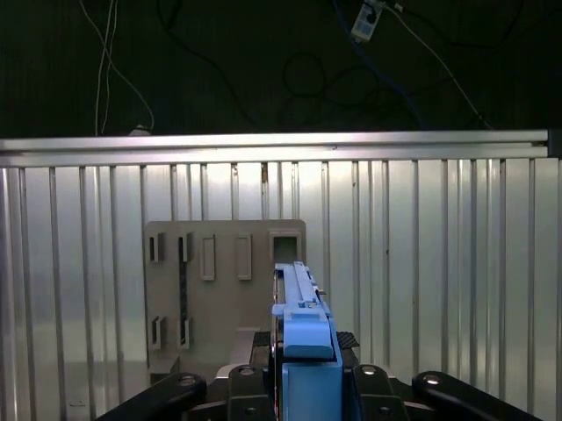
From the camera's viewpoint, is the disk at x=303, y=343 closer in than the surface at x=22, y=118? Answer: Yes.
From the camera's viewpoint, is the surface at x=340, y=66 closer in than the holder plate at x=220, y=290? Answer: No.
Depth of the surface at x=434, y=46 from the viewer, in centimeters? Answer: 127.3
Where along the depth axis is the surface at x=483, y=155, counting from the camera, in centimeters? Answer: 45.9
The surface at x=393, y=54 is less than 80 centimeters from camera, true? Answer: No.
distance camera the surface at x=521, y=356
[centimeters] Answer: 46.9
